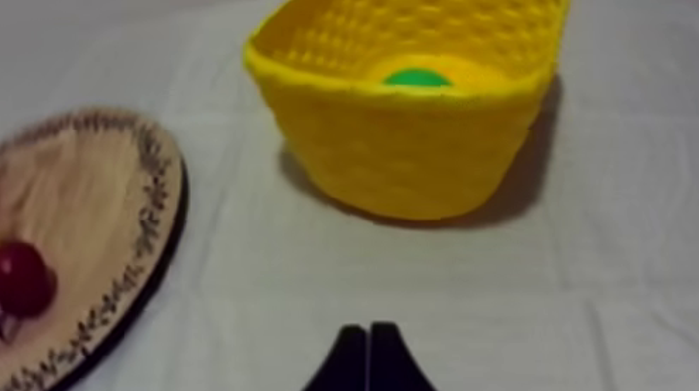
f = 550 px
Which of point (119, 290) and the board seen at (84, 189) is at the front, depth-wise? I'd say point (119, 290).
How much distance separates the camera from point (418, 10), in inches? Estimated at 17.3 in.
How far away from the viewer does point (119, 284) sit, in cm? Around 31.8 cm.
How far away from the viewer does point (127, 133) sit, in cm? Around 42.8 cm.
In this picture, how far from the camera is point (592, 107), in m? It's 0.403 m away.
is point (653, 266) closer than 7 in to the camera No
